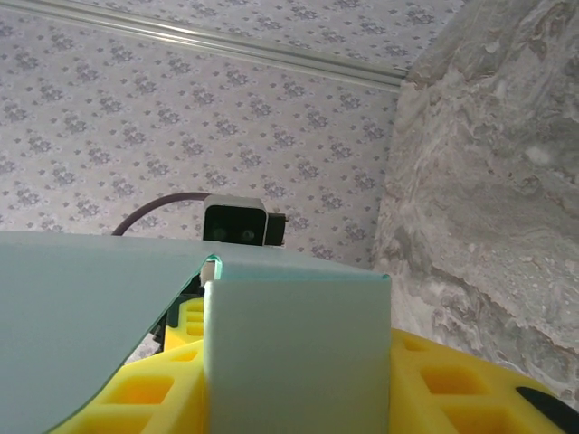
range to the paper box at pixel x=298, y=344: 7.1 centimeters
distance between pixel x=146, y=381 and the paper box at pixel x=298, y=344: 3.2 centimeters
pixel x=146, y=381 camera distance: 7.1 centimeters
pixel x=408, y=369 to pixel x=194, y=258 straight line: 4.9 centimeters
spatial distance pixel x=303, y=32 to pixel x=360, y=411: 75.2 centimeters
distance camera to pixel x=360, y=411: 7.2 centimeters
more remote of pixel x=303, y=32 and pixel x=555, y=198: Pixel x=303, y=32
